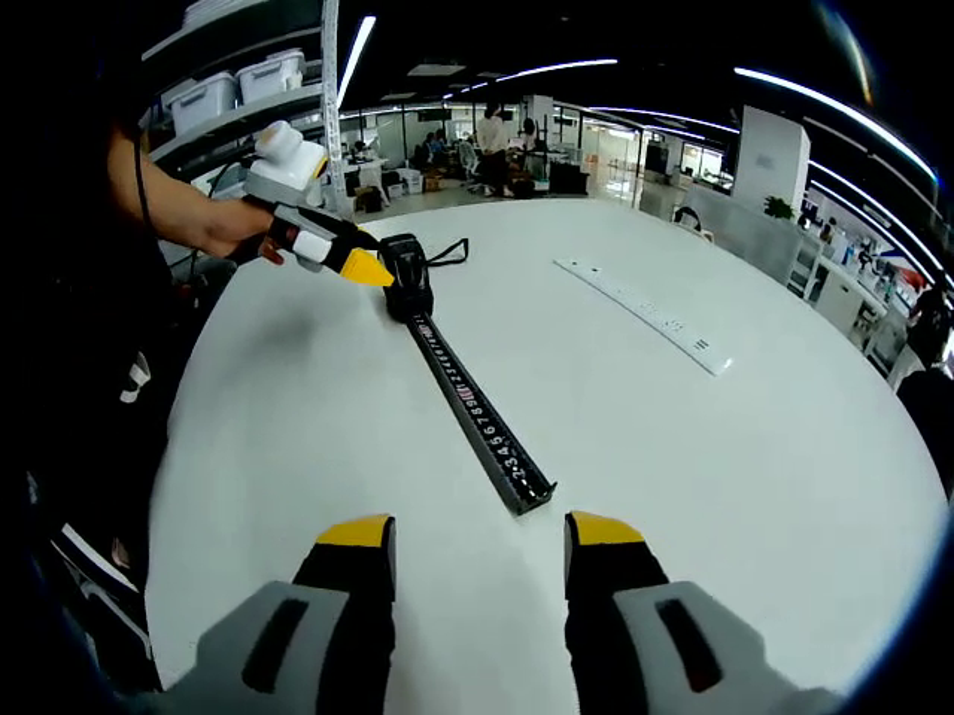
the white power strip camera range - 11.9 in
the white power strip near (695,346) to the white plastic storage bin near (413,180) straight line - 199.4 in
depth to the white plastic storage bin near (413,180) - 166.8 in
